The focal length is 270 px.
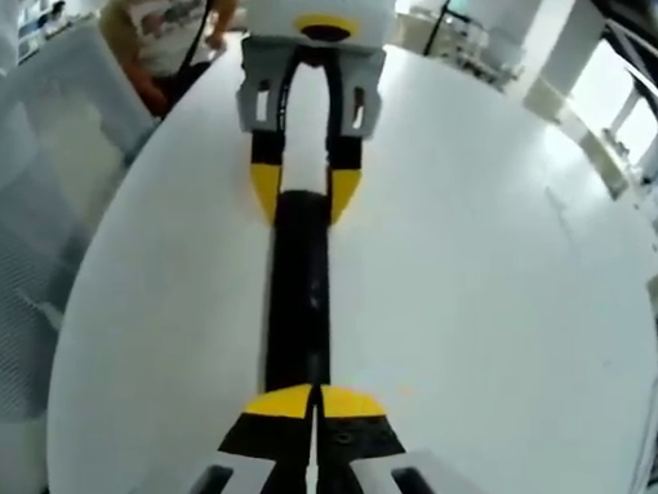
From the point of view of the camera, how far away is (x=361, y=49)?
132 millimetres

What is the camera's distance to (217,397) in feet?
0.456

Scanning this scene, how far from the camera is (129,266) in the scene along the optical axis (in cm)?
16.5

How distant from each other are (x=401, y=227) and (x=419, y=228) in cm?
1.9

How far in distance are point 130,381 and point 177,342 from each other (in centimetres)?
4.6

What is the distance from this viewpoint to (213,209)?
0.670ft

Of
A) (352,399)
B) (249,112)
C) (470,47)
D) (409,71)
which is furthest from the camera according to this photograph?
(470,47)

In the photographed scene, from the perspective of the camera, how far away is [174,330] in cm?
15.3

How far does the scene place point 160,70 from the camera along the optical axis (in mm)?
677

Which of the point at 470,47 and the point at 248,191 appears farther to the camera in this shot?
the point at 470,47

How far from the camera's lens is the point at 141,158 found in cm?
21.8

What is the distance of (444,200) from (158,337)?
0.282 m

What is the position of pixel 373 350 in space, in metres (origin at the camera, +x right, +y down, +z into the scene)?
(0.031, 0.070, 0.175)

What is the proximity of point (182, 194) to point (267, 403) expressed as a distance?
0.622 feet

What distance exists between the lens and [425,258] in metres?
0.221

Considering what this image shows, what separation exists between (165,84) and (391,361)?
1.080m

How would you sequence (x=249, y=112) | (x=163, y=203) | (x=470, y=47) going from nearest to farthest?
(x=249, y=112)
(x=163, y=203)
(x=470, y=47)

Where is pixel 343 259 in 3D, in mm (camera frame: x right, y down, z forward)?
(11, 10, 205)

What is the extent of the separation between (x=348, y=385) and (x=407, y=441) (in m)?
0.061

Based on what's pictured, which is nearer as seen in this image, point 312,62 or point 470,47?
point 312,62

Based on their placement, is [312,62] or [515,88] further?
[515,88]

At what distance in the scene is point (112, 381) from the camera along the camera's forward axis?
0.123 m

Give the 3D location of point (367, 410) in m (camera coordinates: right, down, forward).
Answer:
(0.013, 0.054, 0.078)
